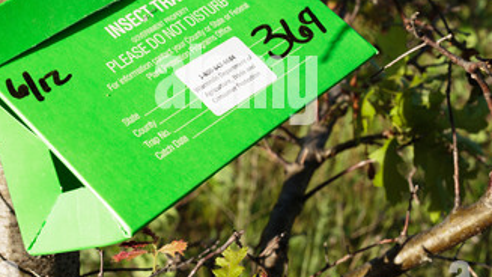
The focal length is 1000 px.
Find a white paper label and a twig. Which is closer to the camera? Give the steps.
White paper label: at (226, 76), depth ≈ 69.4 cm
Twig: at (474, 76), depth ≈ 76.3 cm
Comparison: 69.4 < 76.3
Closer to the camera: white paper label
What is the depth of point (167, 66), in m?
0.690
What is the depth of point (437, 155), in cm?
94.0
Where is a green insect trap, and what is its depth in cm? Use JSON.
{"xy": [146, 74], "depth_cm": 68.1}
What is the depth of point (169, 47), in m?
0.698
